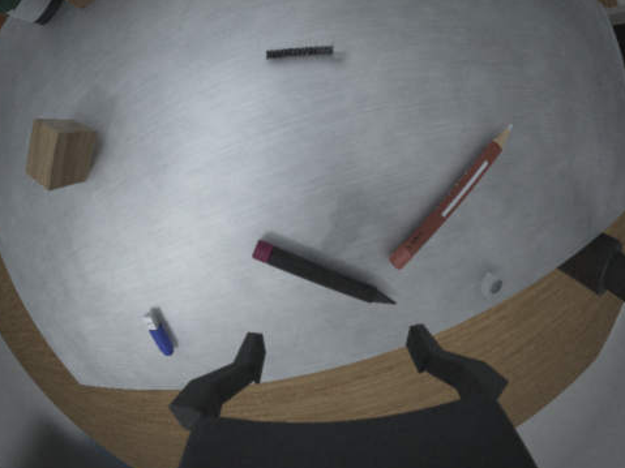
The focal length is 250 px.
- Tell me how far into the scene the block at (61, 153) sits, measured from the camera.
- 8.6 cm.
- What's the distance to the marker at (317, 274) from the camera position?
- 13.7 cm.
- If I drew a straight line from the spot at pixel (180, 305) to the marker at (317, 274), how long would it be?
- 10.2 cm.
